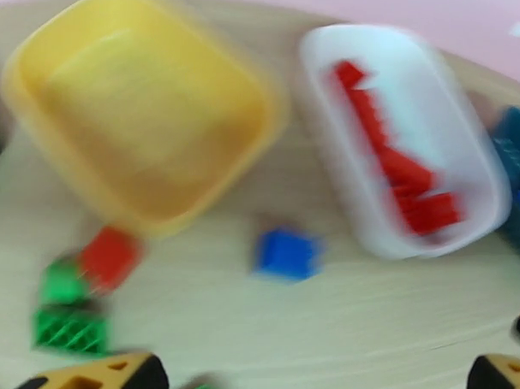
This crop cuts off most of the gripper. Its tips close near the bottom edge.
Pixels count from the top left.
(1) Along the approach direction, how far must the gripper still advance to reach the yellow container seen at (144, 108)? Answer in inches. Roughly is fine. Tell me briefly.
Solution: Roughly 10 in ahead of the tips.
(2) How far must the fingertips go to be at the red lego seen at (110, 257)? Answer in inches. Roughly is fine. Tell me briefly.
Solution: Around 8 in to the red lego seen at (110, 257).
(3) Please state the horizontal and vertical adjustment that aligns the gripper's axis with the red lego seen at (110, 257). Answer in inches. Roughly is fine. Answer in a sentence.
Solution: Aligning the claw with the red lego seen at (110, 257) in gripper coordinates takes 6 in to the left and 2 in down.
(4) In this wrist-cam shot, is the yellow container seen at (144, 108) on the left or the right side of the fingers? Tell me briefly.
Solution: Left, no doubt.
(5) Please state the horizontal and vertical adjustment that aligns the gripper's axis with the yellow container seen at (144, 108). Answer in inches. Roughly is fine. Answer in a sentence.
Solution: Aligning the claw with the yellow container seen at (144, 108) in the tool frame takes 6 in to the left and 1 in up.
